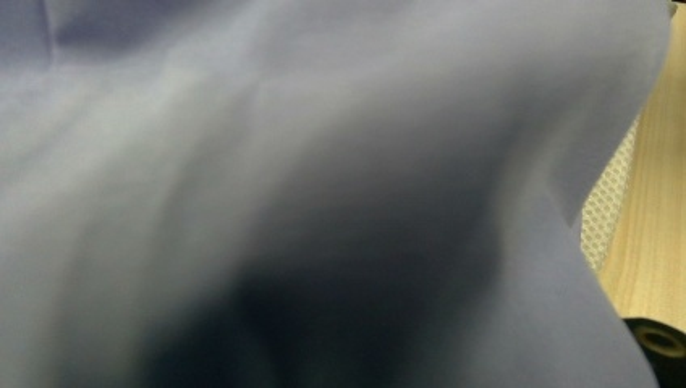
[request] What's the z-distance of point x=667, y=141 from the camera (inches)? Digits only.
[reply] 8.6
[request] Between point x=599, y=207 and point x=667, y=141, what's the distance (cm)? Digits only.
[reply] 9.1
